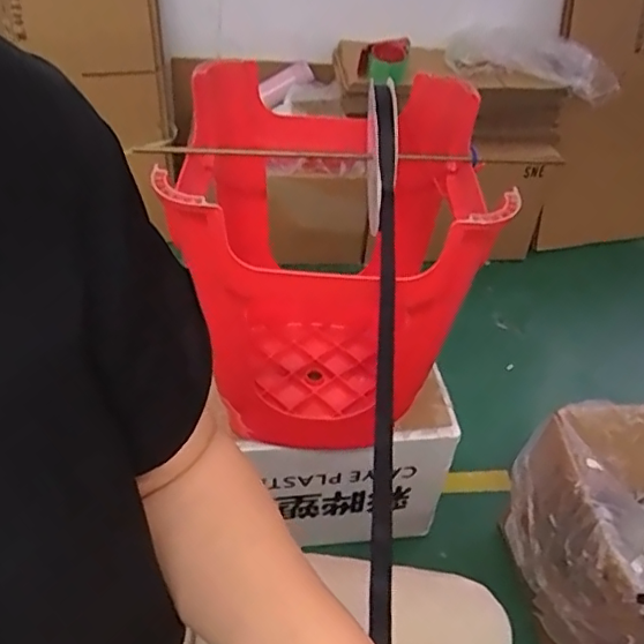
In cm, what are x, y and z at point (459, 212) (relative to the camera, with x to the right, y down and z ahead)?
(18.8, -14.9, 87.8)

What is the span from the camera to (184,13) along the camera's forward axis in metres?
1.58

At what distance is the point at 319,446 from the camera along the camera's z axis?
96.2cm

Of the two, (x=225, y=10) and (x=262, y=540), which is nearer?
(x=262, y=540)

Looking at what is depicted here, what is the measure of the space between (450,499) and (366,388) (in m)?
0.41

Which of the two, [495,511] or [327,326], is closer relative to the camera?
[327,326]

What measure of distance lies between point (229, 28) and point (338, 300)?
90.5cm

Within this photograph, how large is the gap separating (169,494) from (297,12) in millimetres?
1685

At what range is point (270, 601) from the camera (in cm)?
32.7

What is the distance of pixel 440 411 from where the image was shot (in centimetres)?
101.3

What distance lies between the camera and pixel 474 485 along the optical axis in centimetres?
129.7

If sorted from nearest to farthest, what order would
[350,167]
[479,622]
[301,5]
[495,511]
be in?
[479,622], [495,511], [350,167], [301,5]

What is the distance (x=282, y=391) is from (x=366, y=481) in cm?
20.5

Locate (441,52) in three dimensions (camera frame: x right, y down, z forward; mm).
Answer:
(318, -716, 1710)

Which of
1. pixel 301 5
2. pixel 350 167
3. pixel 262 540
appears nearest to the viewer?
pixel 262 540

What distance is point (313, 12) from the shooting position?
1.80 metres

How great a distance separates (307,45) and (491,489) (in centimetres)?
126.8

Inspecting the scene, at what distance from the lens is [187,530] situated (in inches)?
14.18

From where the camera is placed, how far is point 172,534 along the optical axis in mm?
361

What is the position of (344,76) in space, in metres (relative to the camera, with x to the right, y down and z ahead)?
(0.055, -0.598, 1.569)

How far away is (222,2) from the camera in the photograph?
5.230 ft

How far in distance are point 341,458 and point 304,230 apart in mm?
930

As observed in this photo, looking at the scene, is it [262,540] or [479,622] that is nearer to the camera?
[262,540]
